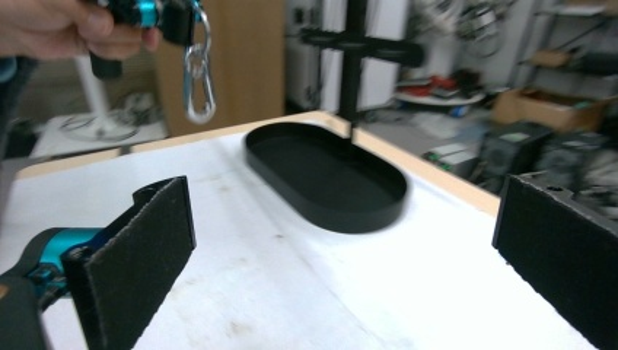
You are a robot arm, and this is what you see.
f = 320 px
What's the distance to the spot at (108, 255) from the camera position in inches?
2.2 in
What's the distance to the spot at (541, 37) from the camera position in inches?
106.0 in
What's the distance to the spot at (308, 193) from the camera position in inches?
16.9 in
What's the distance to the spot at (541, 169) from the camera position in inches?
57.4 in
